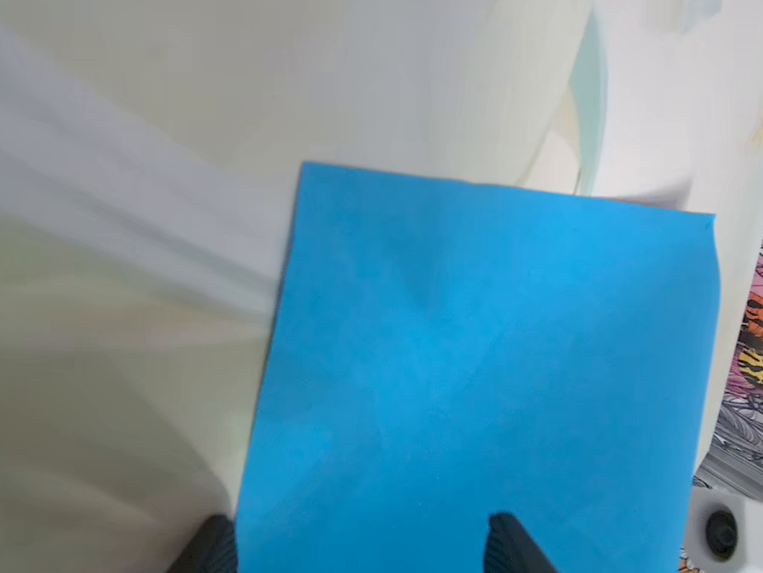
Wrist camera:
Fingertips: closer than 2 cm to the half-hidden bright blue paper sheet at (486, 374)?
No.
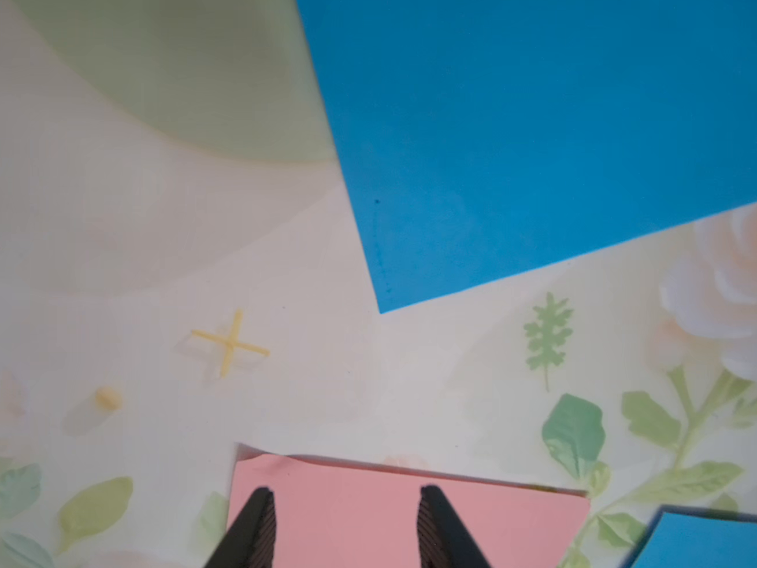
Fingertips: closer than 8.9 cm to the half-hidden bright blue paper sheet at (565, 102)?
No.
